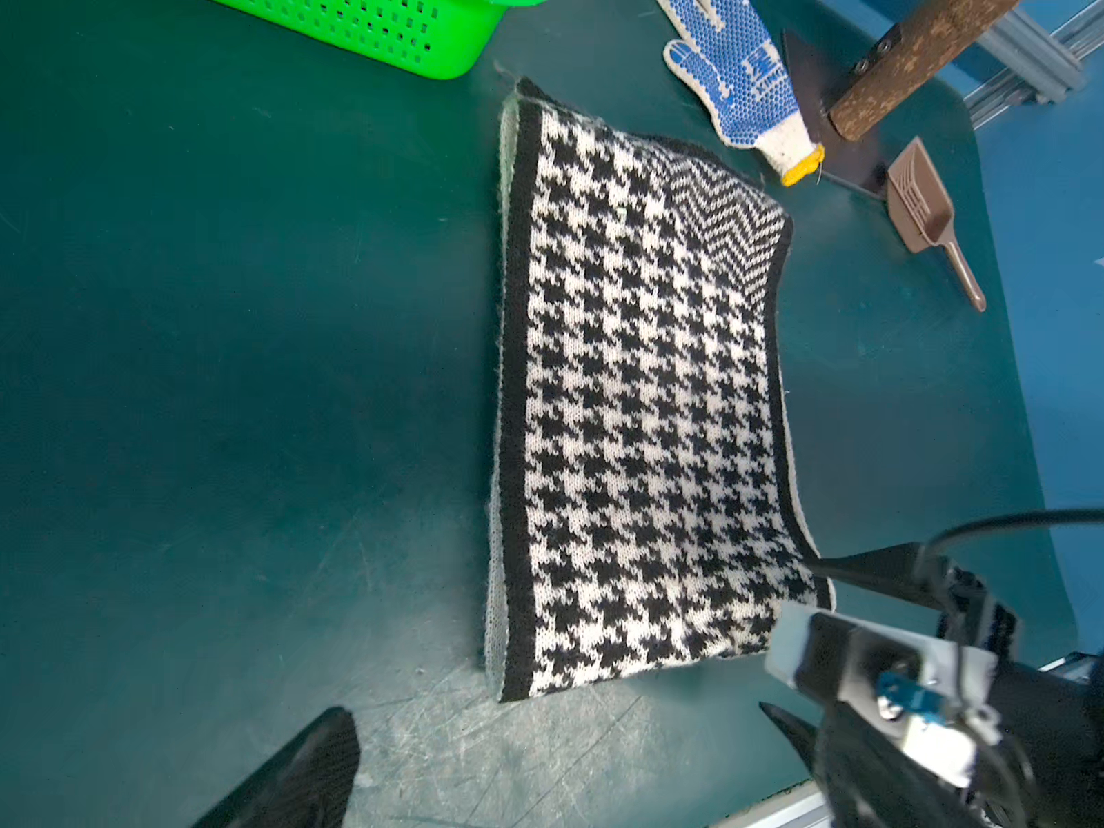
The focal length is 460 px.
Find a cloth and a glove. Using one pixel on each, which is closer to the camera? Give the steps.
Cloth: at (651, 541), depth ≈ 28.6 cm
Glove: at (725, 61), depth ≈ 39.0 cm
Compare the depths: 28.6 < 39.0
Closer: cloth
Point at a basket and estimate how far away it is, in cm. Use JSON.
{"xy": [426, 36], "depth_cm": 24.6}
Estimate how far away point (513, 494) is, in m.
0.252
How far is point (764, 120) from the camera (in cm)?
39.8
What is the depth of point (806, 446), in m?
0.391
